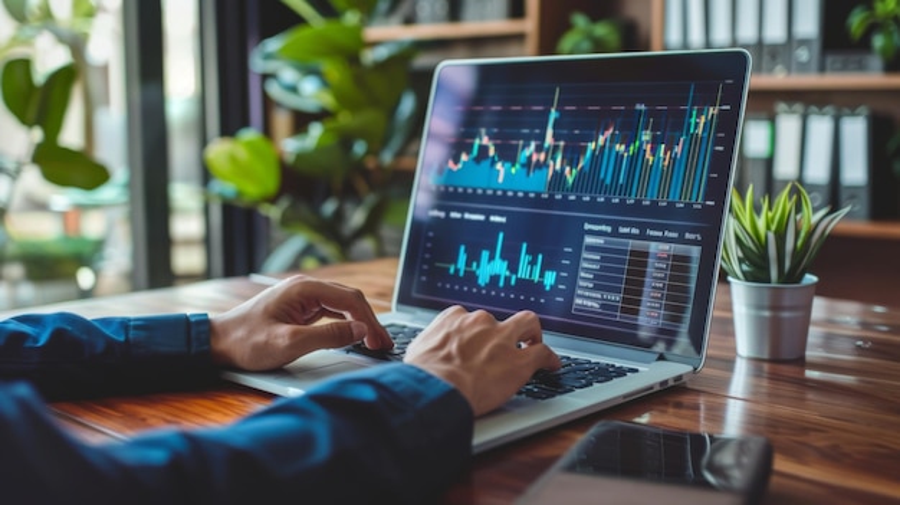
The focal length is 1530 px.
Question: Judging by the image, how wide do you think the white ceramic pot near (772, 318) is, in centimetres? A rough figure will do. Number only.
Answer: 9

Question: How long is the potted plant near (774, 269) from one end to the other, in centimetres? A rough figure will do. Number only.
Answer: 14

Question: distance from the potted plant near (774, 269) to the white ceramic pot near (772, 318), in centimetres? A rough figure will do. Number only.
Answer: 4

